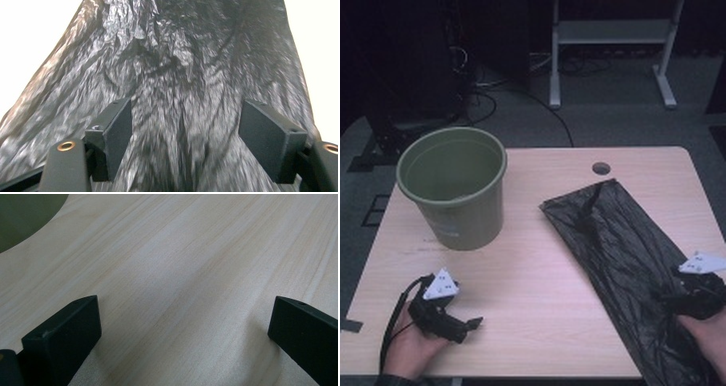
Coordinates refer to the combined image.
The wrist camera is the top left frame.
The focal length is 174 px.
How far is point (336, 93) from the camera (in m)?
0.15
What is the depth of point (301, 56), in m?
0.17
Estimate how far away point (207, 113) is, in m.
0.15
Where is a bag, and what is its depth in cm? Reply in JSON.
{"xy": [179, 60], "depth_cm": 17.3}
